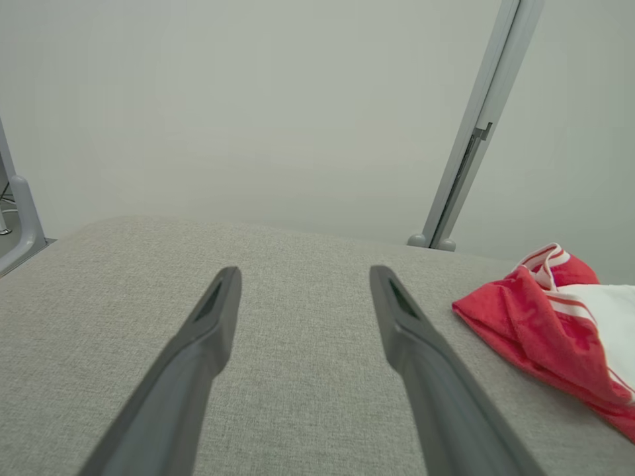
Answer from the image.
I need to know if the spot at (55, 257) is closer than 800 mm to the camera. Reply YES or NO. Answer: YES
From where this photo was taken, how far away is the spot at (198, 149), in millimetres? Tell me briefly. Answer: The depth is 697 mm.
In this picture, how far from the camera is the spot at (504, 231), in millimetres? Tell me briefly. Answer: Close to 752 mm.
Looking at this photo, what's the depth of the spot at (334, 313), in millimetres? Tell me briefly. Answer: The camera is 280 mm from the spot at (334, 313).
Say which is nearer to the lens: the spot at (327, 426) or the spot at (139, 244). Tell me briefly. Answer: Looks like the spot at (327, 426).
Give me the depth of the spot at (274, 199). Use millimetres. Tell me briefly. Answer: Roughly 742 mm from the viewpoint.
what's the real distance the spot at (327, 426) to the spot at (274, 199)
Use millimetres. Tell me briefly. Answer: ~597 mm
